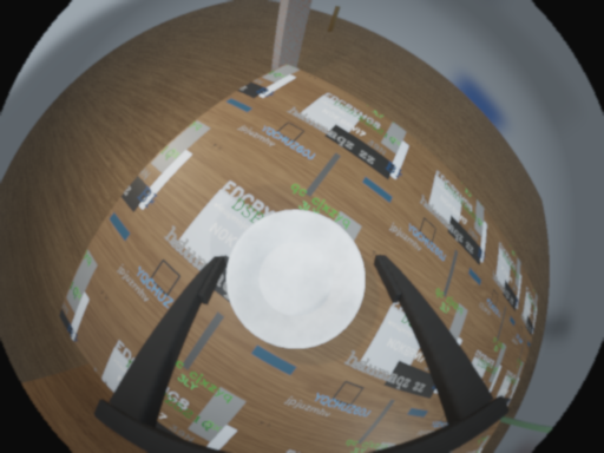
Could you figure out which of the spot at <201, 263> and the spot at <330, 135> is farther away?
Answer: spot at <330, 135>
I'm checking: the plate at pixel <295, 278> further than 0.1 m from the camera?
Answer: Yes
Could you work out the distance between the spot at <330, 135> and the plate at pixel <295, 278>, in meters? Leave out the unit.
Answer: 0.217
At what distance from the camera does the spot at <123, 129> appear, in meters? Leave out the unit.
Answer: 0.928
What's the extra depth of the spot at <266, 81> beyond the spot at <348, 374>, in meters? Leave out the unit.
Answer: 0.116
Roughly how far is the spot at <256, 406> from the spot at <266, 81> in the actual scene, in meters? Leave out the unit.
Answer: 0.499
